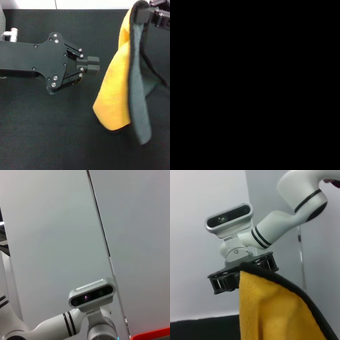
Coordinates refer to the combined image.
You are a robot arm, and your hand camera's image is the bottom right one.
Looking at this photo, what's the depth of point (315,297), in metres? 1.381 metres
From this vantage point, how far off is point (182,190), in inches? 29.3 inches
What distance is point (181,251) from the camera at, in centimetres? 78.5 centimetres
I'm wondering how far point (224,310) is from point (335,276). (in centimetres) 79.2 centimetres
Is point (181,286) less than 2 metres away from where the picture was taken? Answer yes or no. yes
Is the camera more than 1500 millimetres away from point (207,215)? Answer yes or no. no
